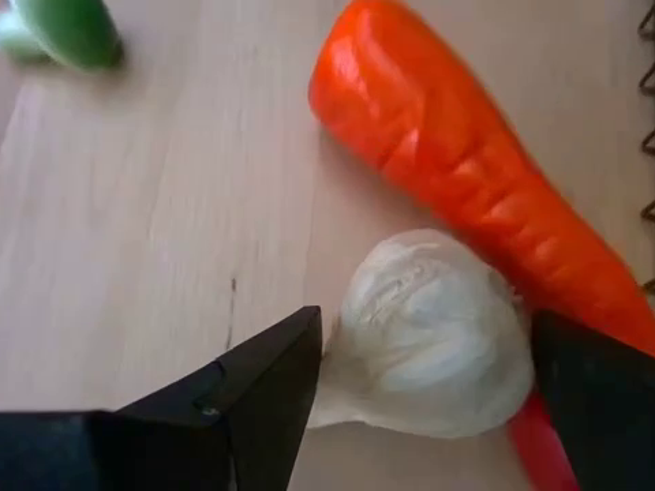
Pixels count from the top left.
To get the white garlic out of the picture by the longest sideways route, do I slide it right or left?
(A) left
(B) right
(A) left
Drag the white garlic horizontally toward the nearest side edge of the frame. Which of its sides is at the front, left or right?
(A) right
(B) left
(A) right
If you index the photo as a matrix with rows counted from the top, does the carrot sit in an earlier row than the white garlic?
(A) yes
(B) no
(A) yes
